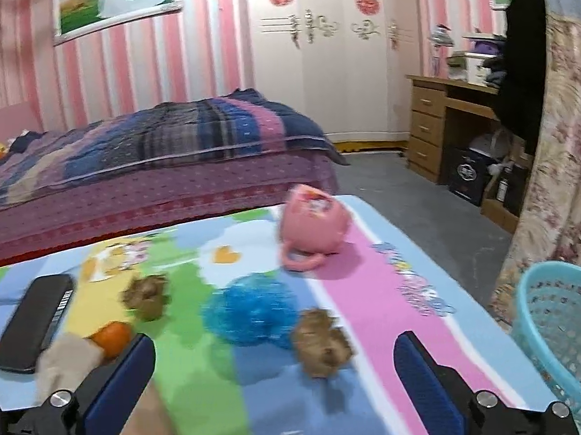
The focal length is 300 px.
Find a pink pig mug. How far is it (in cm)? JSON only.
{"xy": [315, 222], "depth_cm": 33.8}
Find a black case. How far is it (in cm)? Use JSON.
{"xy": [30, 329], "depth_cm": 26.2}
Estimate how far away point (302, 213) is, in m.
0.34
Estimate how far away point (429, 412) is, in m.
0.07
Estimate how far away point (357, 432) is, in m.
0.19
